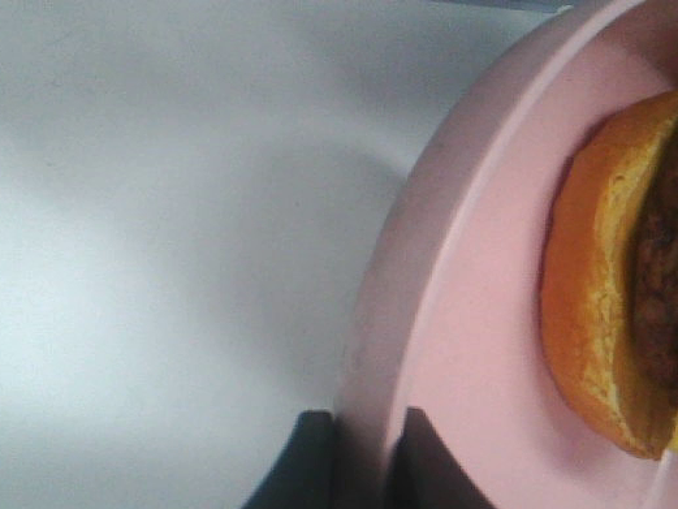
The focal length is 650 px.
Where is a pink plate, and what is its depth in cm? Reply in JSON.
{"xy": [443, 341], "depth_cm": 14.5}
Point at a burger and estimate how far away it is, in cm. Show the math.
Pixel: (657, 279)
Opposite edges: (655, 96), (655, 458)
Size in the image = 458 - 96 = 362 px
Physical size ≈ 9.0 cm
Distance = focal length · physical size / size in the image = 650 · 9.0 / 362 = 16.2 cm
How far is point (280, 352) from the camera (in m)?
0.268
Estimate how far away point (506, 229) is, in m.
0.156
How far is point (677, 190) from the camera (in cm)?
15.1
